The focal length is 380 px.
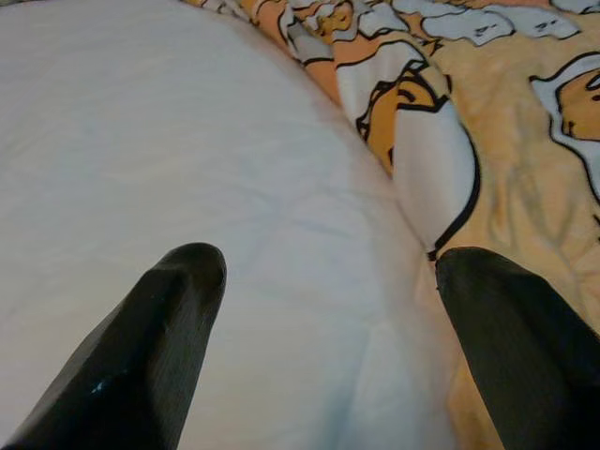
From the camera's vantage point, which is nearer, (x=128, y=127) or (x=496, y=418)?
(x=496, y=418)

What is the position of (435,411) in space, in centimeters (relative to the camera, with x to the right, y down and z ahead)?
(7.7, 10.6, 22.0)

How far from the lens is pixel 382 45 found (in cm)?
34.4

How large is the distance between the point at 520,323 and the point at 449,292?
31 millimetres

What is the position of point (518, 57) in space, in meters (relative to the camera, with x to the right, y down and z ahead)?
(0.224, -0.179, 0.387)

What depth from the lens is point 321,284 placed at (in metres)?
0.26

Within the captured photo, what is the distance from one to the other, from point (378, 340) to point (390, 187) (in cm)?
13.2

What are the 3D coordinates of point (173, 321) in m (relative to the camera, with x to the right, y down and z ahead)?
(-0.023, 0.016, 0.068)

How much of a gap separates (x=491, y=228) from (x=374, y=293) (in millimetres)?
83

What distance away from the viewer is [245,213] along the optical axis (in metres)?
0.31

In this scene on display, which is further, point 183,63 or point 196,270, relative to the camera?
point 183,63

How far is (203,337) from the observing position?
90 millimetres

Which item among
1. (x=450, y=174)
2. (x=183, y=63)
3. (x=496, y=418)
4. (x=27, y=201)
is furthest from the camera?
(x=183, y=63)

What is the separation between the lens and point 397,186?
0.914 feet

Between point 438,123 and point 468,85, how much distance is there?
5.59 inches

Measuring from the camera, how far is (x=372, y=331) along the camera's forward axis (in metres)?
0.24

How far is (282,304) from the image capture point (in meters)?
0.25

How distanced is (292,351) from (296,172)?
0.16 m

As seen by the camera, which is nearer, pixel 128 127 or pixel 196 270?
pixel 196 270

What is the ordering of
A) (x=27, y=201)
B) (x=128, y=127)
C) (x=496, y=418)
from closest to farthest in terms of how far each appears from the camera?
(x=496, y=418) → (x=27, y=201) → (x=128, y=127)

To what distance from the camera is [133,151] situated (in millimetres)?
381

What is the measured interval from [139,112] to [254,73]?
147 mm

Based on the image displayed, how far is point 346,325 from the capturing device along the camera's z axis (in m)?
0.24
